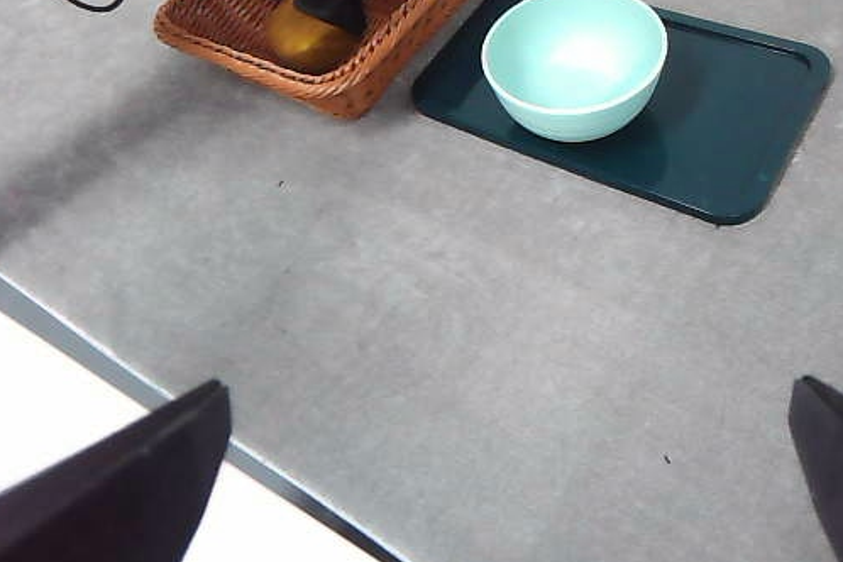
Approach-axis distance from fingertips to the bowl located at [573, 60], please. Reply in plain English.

The along-axis distance from the fingertips to the bowl located at [573, 60] works out to 447 millimetres.

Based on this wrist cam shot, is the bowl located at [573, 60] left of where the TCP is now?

no

